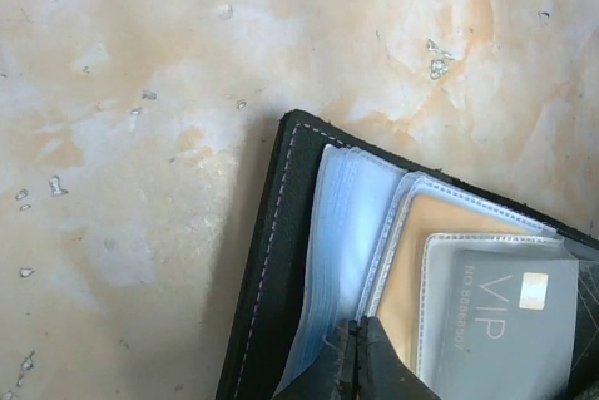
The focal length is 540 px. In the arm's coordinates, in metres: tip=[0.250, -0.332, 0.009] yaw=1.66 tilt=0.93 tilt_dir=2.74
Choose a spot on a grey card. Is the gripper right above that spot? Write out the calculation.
Grey card: pixel (504, 364)
Spot straight below the gripper: (338, 324)
Offset right in the image ≈ 0.045 m
Offset up in the image ≈ -0.013 m
Image right, in the arm's axes = (cos(yaw), sin(yaw)) = (cos(1.66), sin(1.66)) = (-0.089, 0.996)
Image up, in the arm's axes = (-sin(yaw), cos(yaw)) = (-0.996, -0.089)
Move = offset right × image right + offset up × image up = 0.045 × (-0.089, 0.996) + (-0.013) × (-0.996, -0.089) = (0.009, 0.046) m
Target = tip + move = (0.250, -0.332) + (0.009, 0.046) = (0.259, -0.286) m
Length of the move = √(0.009² + 0.046²) = 0.047 m
Lined up (within 0.02 m)? 0.047 ≥ 0.02, so no
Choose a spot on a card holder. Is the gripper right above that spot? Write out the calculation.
Card holder: pixel (275, 270)
Spot straight below the gripper: (338, 324)
Offset right in the image ≈ -0.024 m
Offset up in the image ≈ 0.017 m
Image right, in the arm's axes = (cos(yaw), sin(yaw)) = (cos(1.66), sin(1.66)) = (-0.089, 0.996)
Image up, in the arm's axes = (-sin(yaw), cos(yaw)) = (-0.996, -0.089)
Move = offset right × image right + offset up × image up = -0.024 × (-0.089, 0.996) + 0.017 × (-0.996, -0.089) = (-0.015, -0.025) m
Target = tip + move = (0.250, -0.332) + (-0.015, -0.025) = (0.235, -0.357) m
Length of the move = √((-0.015)² + (-0.025)²) = 0.029 m
Lined up (within 0.02 m)? 0.029 ≥ 0.02, so no
